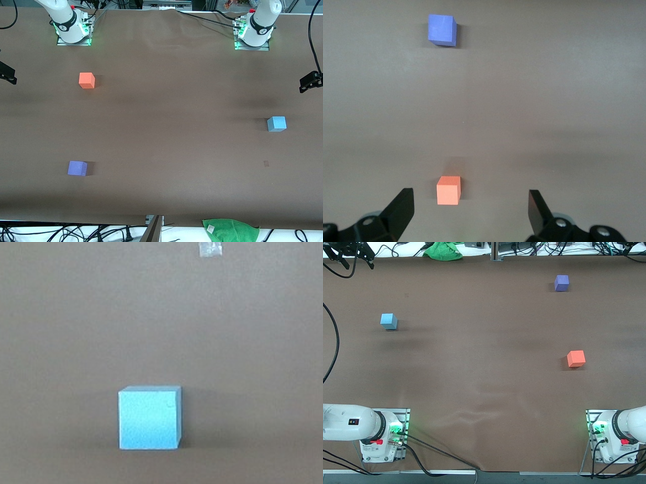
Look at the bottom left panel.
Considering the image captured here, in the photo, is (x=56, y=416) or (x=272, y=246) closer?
(x=272, y=246)

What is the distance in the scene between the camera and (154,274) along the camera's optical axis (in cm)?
53.5

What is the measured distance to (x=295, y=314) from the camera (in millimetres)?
521

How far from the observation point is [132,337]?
1.783 ft

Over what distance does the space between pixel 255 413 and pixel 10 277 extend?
31.2 centimetres

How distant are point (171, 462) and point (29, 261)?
0.274 m

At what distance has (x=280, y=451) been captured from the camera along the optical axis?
53.4cm

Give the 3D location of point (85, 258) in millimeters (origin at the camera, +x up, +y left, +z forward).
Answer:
(112, 81, 543)

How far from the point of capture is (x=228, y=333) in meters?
0.531

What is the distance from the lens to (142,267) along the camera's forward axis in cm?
53.6

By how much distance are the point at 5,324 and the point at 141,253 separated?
0.171 m

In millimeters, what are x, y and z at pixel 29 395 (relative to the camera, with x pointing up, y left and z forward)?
(-39, 150, 562)

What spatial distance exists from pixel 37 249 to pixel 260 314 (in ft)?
0.832

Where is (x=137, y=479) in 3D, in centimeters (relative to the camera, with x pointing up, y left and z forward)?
(-13.7, 2.8, 55.6)

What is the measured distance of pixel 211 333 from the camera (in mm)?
533

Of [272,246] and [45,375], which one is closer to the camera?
[272,246]

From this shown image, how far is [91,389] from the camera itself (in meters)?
0.554

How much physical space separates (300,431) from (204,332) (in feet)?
0.514

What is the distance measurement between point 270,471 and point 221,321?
18.0 cm

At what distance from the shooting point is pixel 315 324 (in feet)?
1.702
